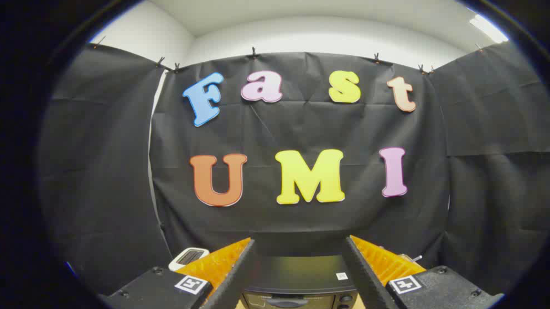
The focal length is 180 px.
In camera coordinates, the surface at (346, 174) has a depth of 852mm.
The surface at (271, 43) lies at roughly 1011mm from the camera.
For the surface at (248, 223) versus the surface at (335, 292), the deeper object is the surface at (248, 223).
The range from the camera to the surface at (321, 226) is 811mm.
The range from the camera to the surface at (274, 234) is 819mm.
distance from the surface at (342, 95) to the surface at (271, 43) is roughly 665mm
